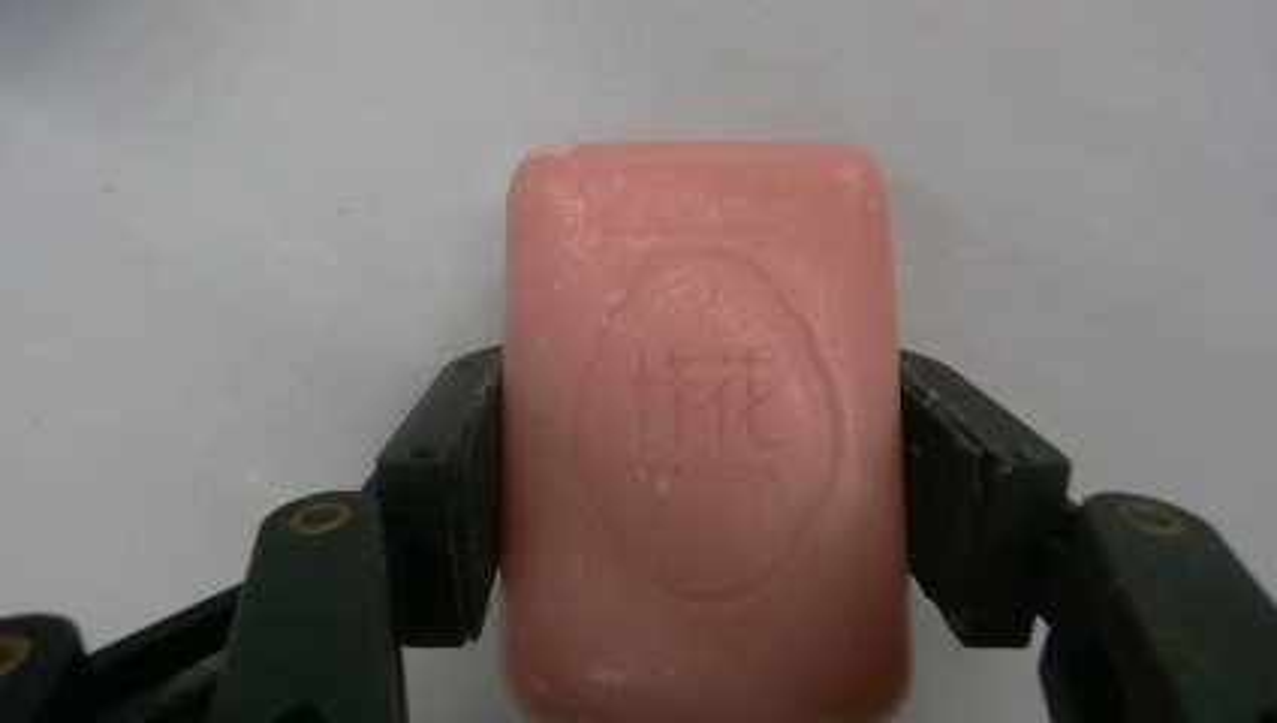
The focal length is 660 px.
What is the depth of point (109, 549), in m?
0.107
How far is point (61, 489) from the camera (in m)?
0.108
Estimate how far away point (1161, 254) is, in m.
0.111
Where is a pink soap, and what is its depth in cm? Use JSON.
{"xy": [706, 567], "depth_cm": 7.3}
